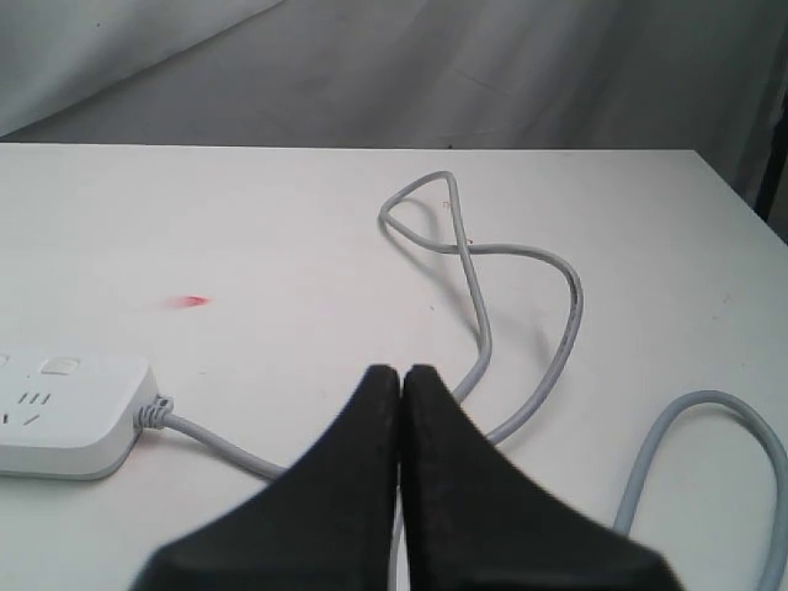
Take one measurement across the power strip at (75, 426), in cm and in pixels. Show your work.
Physical size: about 6.8 cm
Opposite edges: (72, 477), (80, 356)
Size in pixels = sqrt((80 - 72)^2 + (477 - 356)^2) = 121 px
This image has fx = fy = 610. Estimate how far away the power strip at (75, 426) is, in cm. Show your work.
Depth = focal length * physical size / size in pixels = 610 * 6.8 / 121 = 34.3 cm
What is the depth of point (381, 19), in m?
0.864
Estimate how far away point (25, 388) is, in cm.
32.7
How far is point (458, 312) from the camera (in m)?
0.433
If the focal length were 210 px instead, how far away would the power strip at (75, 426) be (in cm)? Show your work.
Depth = focal length * physical size / size in pixels = 210 * 6.8 / 121 = 11.8 cm
